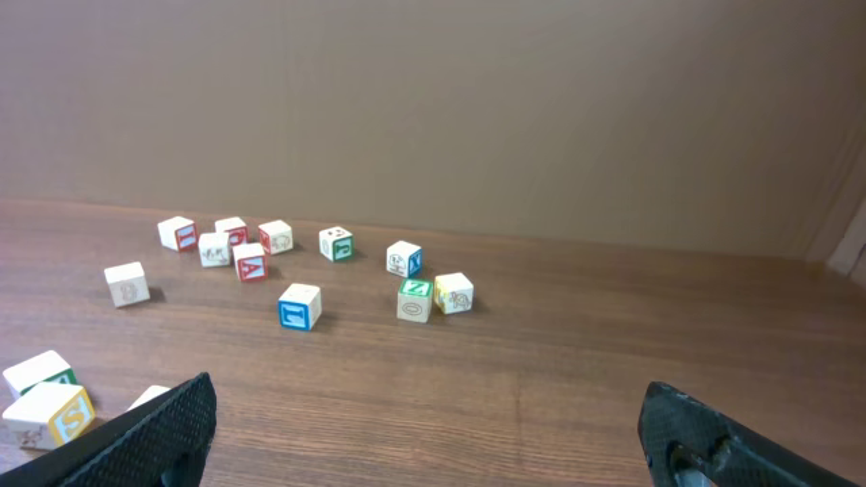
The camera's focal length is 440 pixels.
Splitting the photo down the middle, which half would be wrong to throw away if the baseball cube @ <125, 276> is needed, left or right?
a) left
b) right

a) left

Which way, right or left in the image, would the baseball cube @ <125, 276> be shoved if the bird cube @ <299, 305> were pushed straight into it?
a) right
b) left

b) left

